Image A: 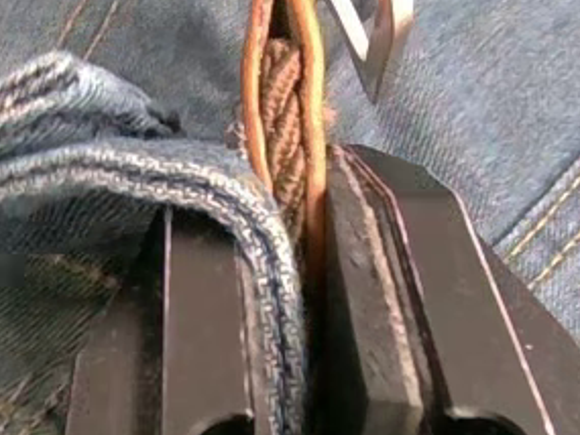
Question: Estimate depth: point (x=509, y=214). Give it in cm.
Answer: Maybe 12.2 cm.

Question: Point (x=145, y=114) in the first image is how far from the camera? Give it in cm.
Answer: Close to 9.0 cm.

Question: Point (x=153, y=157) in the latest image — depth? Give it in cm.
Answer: 7.4 cm from the camera.

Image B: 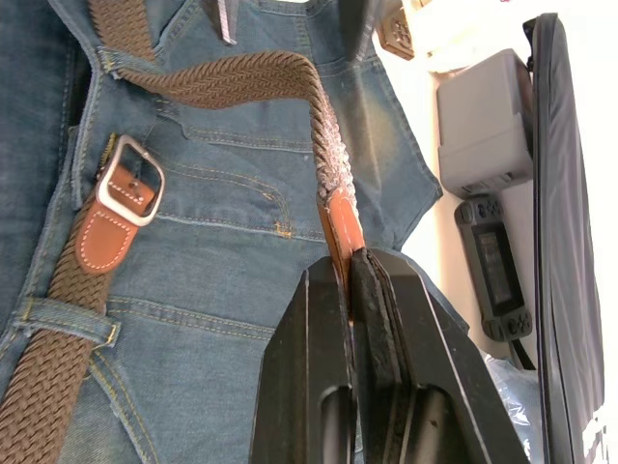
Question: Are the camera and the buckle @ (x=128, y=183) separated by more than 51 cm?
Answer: no

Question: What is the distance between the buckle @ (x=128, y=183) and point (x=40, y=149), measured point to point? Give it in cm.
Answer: Close to 4.8 cm.

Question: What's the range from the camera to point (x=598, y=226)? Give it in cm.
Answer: Close to 56.5 cm.

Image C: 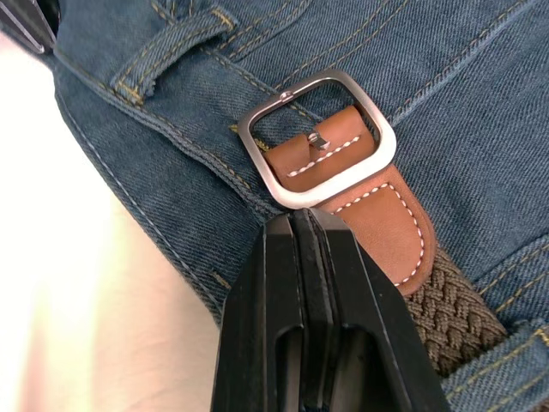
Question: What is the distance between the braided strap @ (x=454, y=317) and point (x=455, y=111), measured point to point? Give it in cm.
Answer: It's about 6.8 cm.

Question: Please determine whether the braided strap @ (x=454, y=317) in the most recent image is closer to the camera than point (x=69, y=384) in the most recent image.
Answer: yes

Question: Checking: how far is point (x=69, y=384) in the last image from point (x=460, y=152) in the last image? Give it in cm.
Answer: I get 16.6 cm.

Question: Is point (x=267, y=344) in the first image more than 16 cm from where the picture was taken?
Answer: no

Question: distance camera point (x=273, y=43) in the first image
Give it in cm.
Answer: Point (x=273, y=43) in the first image sits about 8.3 cm away.

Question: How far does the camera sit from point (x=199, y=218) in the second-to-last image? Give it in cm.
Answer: It's about 26.1 cm away.

